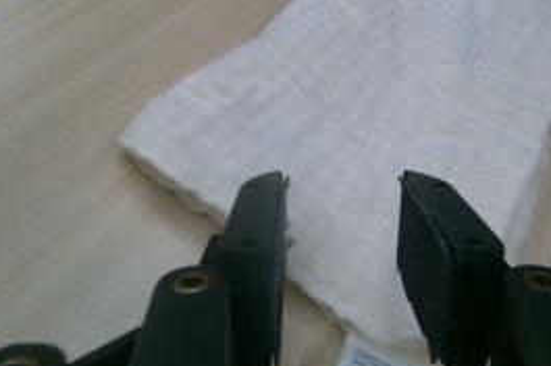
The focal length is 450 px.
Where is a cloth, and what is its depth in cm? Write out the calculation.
Pixel: (410, 71)
Opposite edges: (280, 13), (532, 208)
Span in pixels = √((532 − 280)² + (208 − 13)²) = 319 px
True span ≈ 13.8 cm
Distance from the camera = focal length × true span ÷ span in pixels = 450 × 13.8 ÷ 319 = 19.5 cm
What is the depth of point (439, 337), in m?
0.08
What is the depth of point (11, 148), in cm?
14.7
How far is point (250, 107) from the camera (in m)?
0.17
